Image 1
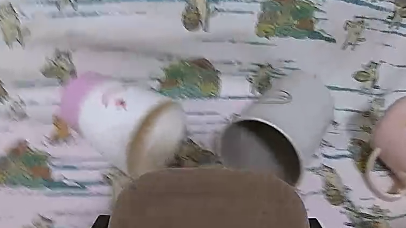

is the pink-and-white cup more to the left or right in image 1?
Left
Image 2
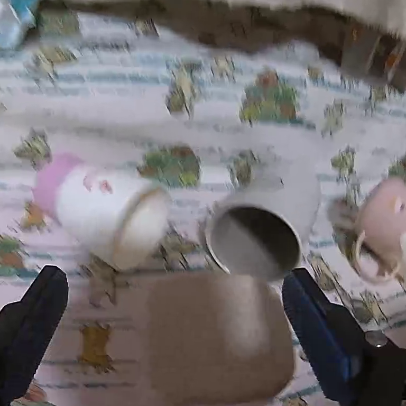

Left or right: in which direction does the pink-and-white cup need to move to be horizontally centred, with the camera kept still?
Right
